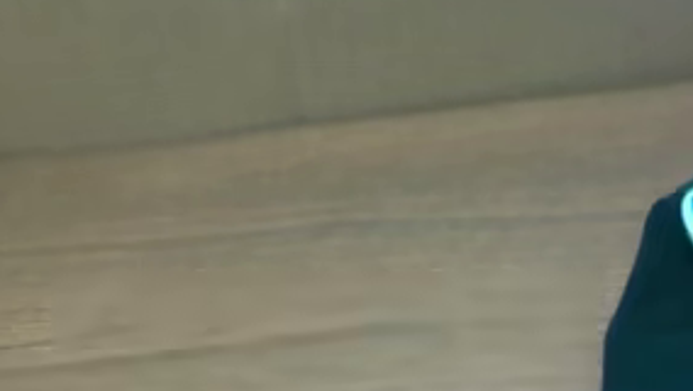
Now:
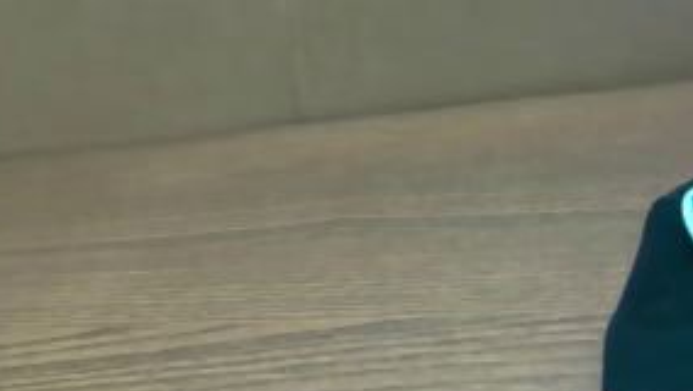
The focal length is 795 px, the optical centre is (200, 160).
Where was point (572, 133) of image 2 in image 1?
[572, 134]
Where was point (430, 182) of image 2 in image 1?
[431, 183]
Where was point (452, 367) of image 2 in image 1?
[453, 369]
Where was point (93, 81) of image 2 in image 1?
[94, 82]
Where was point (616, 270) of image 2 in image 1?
[616, 271]
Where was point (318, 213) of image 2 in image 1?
[319, 215]
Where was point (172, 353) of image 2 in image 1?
[174, 354]
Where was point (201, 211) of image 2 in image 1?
[202, 212]
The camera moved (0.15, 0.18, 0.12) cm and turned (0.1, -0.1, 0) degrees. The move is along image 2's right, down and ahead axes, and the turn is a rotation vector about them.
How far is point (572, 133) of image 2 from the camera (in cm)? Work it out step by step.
Same point in image 1: (572, 134)
Lens distortion: small
Corrected for the turn = (572, 134) rotated by (-0.1, 0.1, 0) degrees = (574, 135)
Disparity in x = 574 - 572 = 2 px, too small to triangulate
Estimated depth ≈ 52.8 cm
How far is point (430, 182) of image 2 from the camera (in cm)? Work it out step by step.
Same point in image 1: (431, 183)
Lens distortion: small
Corrected for the turn = (431, 183) rotated by (-0.1, 0.1, 0) degrees = (433, 184)
Disparity in x = 433 - 430 = 3 px, too small to triangulate
Estimated depth ≈ 51.6 cm
